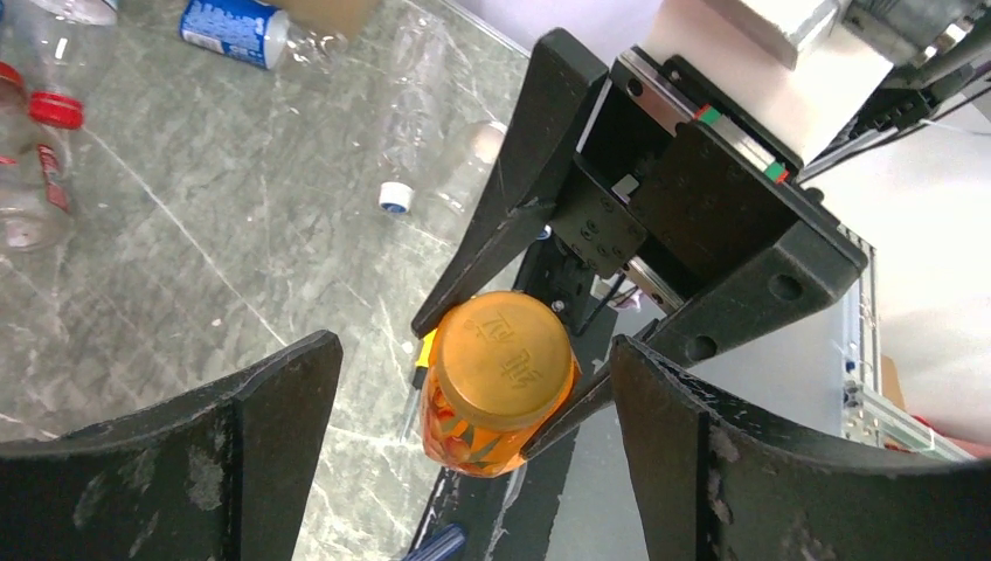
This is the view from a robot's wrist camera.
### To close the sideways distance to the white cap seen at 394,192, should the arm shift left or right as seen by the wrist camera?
left

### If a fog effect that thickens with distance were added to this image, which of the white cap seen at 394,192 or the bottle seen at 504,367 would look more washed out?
the white cap

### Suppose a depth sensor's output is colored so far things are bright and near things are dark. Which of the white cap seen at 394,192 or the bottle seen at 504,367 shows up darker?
the bottle

